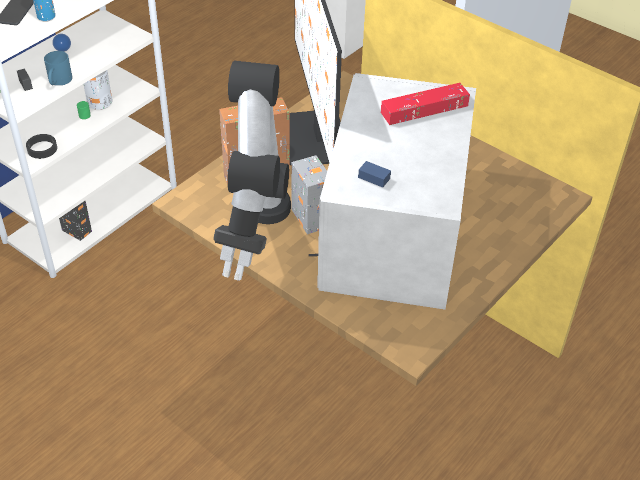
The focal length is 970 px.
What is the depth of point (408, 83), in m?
2.33
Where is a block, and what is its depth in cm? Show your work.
Pixel: (374, 174)
Edge pixels: (359, 168), (388, 179)
Span in the image = sqrt((388 - 359)^2 + (179 - 168)^2) = 31 px
Physical span ≈ 6.8 cm
Distance = focal length * physical span / span in the image = 970 * 6.8 / 31 = 212.8 cm
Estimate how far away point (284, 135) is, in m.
2.39
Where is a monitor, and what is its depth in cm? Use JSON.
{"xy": [319, 80], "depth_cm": 236.4}
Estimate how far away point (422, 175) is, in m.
2.10
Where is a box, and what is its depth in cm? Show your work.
Pixel: (307, 191)
Edge pixels: (308, 157), (310, 232)
Span in the image = sqrt((310 - 308)^2 + (232 - 157)^2) = 75 px
Physical span ≈ 18.3 cm
Distance = focal length * physical span / span in the image = 970 * 18.3 / 75 = 236.7 cm
